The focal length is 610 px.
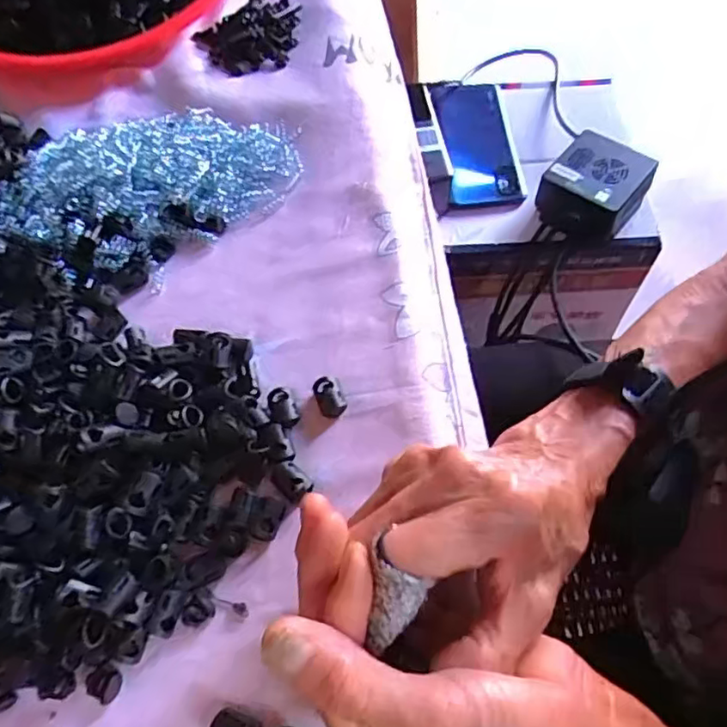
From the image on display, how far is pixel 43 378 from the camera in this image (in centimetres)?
31.0

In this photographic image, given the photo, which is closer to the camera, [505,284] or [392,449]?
[392,449]

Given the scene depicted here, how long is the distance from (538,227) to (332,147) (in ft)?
0.806

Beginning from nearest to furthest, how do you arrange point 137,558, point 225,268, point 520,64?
point 137,558, point 225,268, point 520,64

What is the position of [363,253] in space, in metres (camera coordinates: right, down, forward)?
(0.000, -0.066, 0.366)

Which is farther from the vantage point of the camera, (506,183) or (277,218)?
(506,183)

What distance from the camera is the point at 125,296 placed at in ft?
1.197

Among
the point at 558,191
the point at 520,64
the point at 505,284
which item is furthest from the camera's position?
the point at 520,64

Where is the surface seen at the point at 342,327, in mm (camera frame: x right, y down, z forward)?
(-12, -20, 344)

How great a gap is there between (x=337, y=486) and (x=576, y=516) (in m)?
0.112

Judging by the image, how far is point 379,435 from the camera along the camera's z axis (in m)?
0.312

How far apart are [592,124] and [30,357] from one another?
1.347m

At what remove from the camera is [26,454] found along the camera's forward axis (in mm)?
300

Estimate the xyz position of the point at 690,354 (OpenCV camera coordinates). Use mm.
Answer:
(177, -5, 329)

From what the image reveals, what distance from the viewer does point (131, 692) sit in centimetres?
26.3

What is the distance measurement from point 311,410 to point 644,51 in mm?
1167

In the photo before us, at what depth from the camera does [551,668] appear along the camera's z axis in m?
0.223

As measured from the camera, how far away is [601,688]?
220mm

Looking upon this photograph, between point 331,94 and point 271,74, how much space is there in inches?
2.13

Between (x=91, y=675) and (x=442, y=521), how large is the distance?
17.7 cm

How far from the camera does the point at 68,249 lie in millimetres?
361

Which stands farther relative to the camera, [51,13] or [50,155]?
[51,13]

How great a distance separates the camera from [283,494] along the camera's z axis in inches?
11.60
